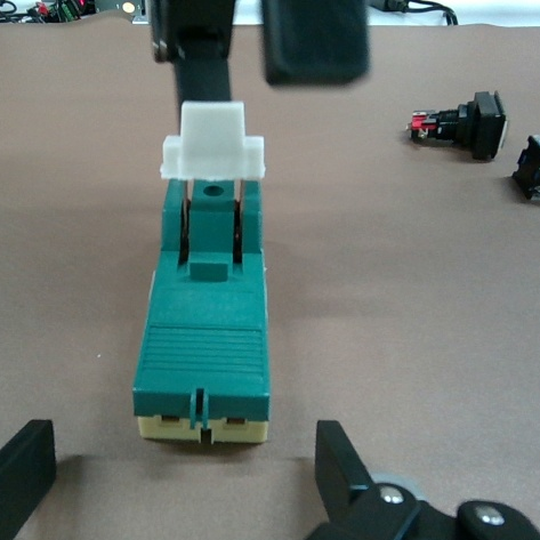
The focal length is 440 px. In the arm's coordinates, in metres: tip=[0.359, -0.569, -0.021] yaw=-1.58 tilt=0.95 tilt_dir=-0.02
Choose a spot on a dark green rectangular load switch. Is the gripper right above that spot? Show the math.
Dark green rectangular load switch: at (204, 325)
Going straight down, the gripper lands at: (185, 446)
Error right in the image ≈ 0.007 m
Error up in the image ≈ 0.021 m
Image right, in the arm's axes = (cos(yaw), sin(yaw)) = (cos(-1.58), sin(-1.58)) = (-0.009, -1.000)
Image up, in the arm's axes = (-sin(yaw), cos(yaw)) = (1.000, -0.009)
Move = error right × image right + error up × image up = 0.007 × (-0.009, -1.000) + 0.021 × (1.000, -0.009) = (0.021, -0.007) m
Target = tip + move = (0.359, -0.569) + (0.021, -0.007) = (0.380, -0.576) m
Length of the move = √(0.021² + (-0.007)²) = 0.022 m
Lined up (within 0.02 m)? 0.022 ≥ 0.02, so no
